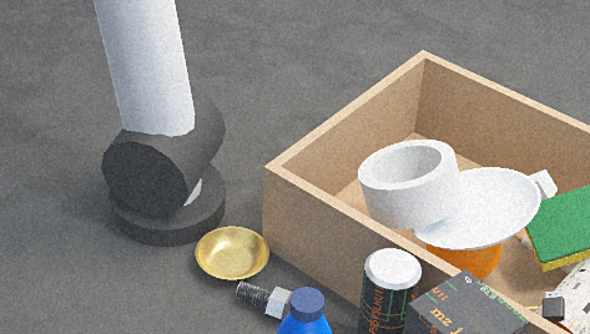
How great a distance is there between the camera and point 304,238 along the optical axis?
106.9 centimetres

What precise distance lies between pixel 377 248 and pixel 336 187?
20.2cm

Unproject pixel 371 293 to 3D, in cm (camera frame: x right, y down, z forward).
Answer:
(7.1, 11.9, 93.1)

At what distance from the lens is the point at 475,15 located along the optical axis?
1.52 m

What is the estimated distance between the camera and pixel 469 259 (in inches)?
41.12

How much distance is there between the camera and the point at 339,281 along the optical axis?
3.495 ft

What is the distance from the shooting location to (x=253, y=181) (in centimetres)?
121.3

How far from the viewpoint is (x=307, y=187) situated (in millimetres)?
1029

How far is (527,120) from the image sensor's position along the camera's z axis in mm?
1166

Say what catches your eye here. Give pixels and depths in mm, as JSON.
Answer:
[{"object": "sponge", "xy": [581, 224], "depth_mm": 1046}, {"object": "bolt", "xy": [266, 299], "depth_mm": 1040}, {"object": "plug", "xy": [554, 307], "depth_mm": 974}]

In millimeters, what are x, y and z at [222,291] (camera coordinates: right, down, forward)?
(-79, 136, 1075)

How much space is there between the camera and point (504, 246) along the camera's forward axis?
1143 millimetres
